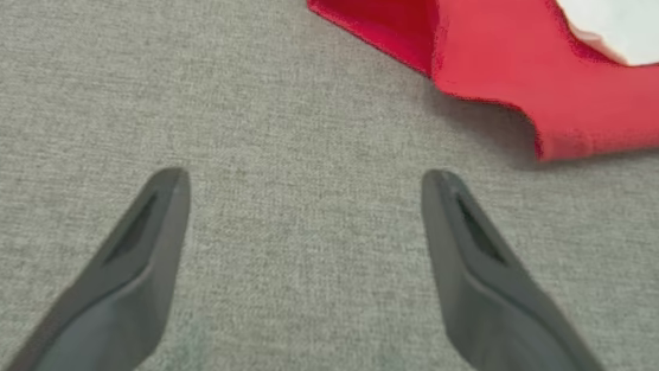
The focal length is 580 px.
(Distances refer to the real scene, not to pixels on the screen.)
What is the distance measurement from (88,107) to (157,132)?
23 mm

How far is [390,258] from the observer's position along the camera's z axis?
15.8 cm

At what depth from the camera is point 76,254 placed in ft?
0.46

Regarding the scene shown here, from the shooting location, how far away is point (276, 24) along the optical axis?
21.3 cm

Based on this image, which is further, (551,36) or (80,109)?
(551,36)

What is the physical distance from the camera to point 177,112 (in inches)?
6.88

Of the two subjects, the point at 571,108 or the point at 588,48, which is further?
the point at 588,48

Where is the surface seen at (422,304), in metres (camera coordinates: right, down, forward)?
(0.024, 0.030, 0.153)

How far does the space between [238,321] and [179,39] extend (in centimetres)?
10.5

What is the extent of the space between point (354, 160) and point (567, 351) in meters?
0.11

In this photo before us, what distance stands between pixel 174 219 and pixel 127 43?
120mm

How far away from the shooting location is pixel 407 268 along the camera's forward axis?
0.16m

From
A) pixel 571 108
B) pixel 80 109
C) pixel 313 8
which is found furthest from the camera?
pixel 313 8

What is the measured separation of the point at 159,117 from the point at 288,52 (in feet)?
0.18

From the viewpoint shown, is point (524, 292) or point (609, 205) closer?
point (524, 292)

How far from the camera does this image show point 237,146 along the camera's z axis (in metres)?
0.17

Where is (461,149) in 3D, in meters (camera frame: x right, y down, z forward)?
(0.042, -0.012, 0.188)

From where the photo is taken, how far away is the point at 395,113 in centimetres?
19.3

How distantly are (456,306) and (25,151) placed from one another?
12.7cm

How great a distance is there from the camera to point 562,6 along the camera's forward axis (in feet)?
0.76

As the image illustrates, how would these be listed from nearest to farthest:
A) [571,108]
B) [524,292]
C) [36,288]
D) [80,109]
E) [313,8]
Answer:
[524,292], [36,288], [80,109], [571,108], [313,8]

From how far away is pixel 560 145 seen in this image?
0.591ft

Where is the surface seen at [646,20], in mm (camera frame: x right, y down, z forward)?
(127, -66, 236)
